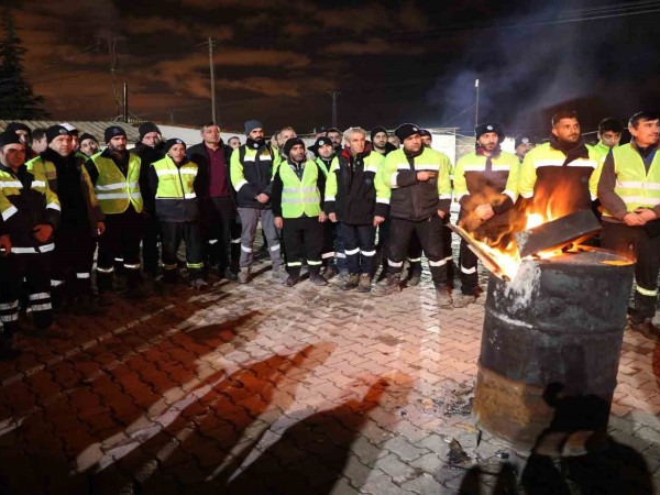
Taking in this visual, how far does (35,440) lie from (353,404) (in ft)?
7.52

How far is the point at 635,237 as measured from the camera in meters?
5.01

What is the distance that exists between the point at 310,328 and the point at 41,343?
2884mm

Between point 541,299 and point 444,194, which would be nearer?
point 541,299

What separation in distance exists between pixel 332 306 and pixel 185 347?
2017 mm

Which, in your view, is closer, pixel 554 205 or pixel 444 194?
pixel 554 205

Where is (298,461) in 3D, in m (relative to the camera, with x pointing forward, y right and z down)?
(3.09, -0.20, 1.36)

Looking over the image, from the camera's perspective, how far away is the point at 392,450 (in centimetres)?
318

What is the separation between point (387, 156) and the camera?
6484mm

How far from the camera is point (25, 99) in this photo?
39770mm

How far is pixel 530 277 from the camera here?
2915 millimetres

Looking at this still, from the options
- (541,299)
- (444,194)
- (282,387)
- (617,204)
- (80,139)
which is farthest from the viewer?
(80,139)

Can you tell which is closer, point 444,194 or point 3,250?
point 3,250

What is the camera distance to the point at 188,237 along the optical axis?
22.8 ft

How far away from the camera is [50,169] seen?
5532 millimetres

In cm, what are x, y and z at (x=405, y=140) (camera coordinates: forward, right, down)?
(630, 97, -139)

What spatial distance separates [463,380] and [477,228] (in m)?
2.41

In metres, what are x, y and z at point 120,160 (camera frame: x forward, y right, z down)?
(6.54, -2.86, -1.19)

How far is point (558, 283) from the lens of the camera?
2856mm

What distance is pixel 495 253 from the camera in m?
3.14

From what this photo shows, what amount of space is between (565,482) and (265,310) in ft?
12.9

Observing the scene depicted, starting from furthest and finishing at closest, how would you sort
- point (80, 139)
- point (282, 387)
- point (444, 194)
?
point (80, 139), point (444, 194), point (282, 387)

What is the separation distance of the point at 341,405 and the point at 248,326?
2.10 m
